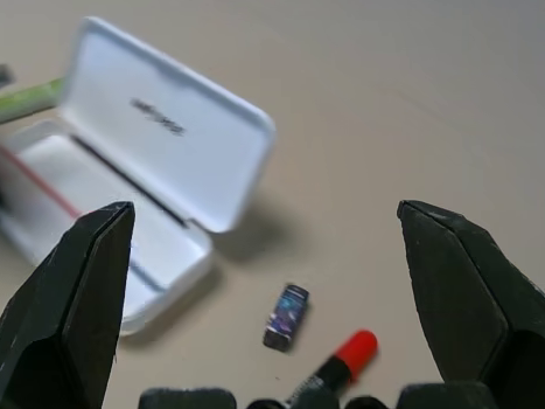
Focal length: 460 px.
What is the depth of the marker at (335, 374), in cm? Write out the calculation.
Physical size ≈ 1.6 cm
Edges: (325, 363), (345, 385)
Size in pixels = sqrt((345 - 325)^2 + (385 - 363)^2) = 30 px
Depth = focal length * physical size / size in pixels = 460 * 1.6 / 30 = 24.5 cm
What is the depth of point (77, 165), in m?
0.390
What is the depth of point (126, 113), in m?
0.357
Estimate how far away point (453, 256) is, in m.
0.095
